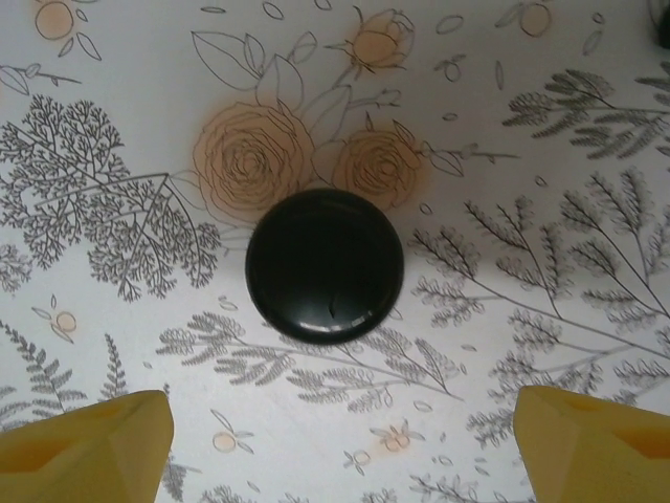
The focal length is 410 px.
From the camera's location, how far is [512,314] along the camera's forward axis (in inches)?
5.48

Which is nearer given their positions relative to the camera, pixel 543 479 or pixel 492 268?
pixel 543 479

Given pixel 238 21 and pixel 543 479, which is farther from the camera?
pixel 238 21

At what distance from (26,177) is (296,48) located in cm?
10.3

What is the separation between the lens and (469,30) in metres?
0.125

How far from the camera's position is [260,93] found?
131mm

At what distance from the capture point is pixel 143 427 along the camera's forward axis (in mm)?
82

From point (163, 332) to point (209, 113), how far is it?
0.079m

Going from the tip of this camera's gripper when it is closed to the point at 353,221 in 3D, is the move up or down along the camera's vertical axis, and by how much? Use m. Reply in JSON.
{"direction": "up", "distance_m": 0.044}

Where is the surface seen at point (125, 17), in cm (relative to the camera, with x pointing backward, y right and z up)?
(-13.0, -6.8, 7.5)

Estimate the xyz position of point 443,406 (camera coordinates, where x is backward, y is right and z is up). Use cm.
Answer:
(-14.6, 3.8, -5.6)

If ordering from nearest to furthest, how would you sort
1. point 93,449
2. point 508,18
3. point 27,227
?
point 93,449 → point 508,18 → point 27,227

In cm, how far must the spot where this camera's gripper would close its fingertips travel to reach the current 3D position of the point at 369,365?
5.3

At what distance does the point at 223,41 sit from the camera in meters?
0.129

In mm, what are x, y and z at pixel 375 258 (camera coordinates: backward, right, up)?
(-119, 11, -2)

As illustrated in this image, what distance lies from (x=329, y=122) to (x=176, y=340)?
94 mm

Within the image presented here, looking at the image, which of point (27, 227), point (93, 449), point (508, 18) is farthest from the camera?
point (27, 227)

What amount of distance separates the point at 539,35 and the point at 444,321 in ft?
0.312

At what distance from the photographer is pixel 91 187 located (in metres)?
0.140

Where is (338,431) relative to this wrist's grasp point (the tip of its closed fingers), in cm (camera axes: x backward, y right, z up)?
(-5.7, -0.1, -3.1)

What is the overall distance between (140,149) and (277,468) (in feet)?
0.414

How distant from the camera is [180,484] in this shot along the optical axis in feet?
0.520

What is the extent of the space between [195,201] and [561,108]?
0.122 m

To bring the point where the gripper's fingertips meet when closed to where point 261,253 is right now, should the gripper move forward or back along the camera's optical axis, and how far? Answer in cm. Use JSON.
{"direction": "forward", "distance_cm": 2.8}

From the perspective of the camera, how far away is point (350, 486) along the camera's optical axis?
15.4 cm

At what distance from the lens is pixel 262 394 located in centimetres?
15.0
